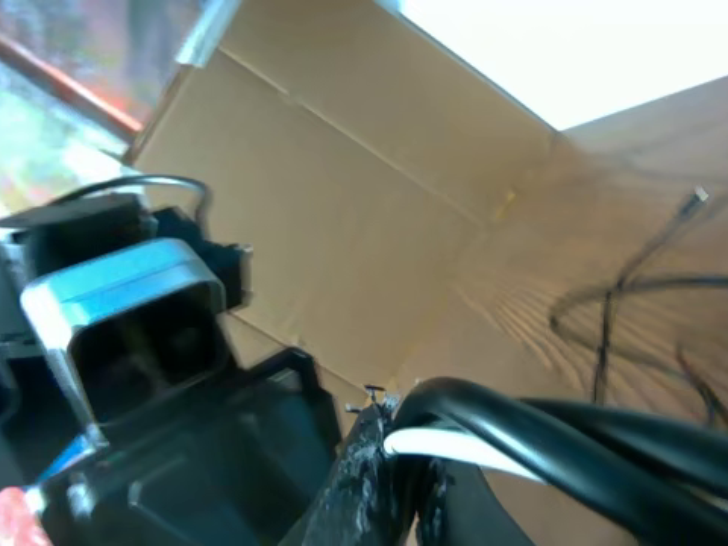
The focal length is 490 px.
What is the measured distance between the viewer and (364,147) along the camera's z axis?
34.31 inches

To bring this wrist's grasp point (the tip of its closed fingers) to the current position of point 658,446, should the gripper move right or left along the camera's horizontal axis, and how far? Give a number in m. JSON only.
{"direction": "right", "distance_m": 0.027}

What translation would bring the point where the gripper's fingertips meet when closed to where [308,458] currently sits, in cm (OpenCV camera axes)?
(-2.3, 2.5, 6.4)

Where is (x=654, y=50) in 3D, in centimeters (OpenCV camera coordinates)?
(32.0, -24.5, 51.6)

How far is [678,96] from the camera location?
0.539m

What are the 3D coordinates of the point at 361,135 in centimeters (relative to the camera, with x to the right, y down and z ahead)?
(-0.2, -24.2, 86.8)

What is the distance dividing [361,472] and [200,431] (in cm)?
10.5

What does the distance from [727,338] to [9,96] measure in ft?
3.441

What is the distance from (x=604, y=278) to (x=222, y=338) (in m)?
0.416

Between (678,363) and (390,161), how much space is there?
0.632 meters

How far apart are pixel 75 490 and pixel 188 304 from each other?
0.218 feet

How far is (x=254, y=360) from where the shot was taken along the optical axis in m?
0.923

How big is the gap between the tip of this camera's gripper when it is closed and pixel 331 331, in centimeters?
83.1

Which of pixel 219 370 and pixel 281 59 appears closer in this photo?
pixel 219 370

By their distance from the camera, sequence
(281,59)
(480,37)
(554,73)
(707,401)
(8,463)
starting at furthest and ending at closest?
1. (281,59)
2. (480,37)
3. (554,73)
4. (707,401)
5. (8,463)

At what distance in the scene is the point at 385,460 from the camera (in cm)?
7.6

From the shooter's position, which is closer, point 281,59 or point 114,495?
point 114,495

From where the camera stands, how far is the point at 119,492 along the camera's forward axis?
145 millimetres

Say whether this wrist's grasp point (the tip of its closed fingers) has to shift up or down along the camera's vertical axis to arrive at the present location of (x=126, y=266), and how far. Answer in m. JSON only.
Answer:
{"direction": "up", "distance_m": 0.036}

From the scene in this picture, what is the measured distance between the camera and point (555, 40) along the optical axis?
621 millimetres

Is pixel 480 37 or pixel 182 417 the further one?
pixel 480 37

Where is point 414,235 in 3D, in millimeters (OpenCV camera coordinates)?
(95, -68, 898)

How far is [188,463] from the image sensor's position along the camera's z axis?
15.2 cm

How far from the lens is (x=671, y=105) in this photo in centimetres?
54.3

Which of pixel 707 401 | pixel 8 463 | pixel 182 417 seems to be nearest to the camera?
pixel 182 417

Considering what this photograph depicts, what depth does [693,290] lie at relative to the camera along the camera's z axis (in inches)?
13.81

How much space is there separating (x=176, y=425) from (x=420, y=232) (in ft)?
2.497
